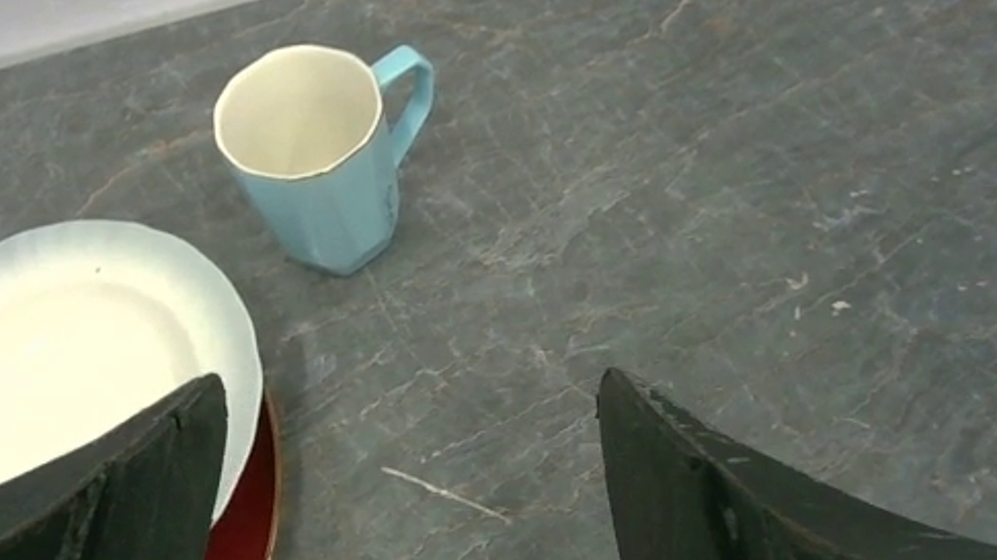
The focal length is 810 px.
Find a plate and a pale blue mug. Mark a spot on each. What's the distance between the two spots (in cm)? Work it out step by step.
Plate: pixel (66, 327), depth ≈ 41.9 cm
Pale blue mug: pixel (308, 142), depth ≈ 42.5 cm
Difference in the image plane ≈ 15.9 cm
Depth difference = 42.5 − 41.9 = 0.6 cm
Distance = √(difference in the image plane² + depth difference²) = √(15.9² + 0.6²) = 15.9 cm
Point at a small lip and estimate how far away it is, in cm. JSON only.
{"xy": [284, 54], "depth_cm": 39.8}
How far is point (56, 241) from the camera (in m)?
0.418
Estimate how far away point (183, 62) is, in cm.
56.5
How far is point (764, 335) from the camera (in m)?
0.420
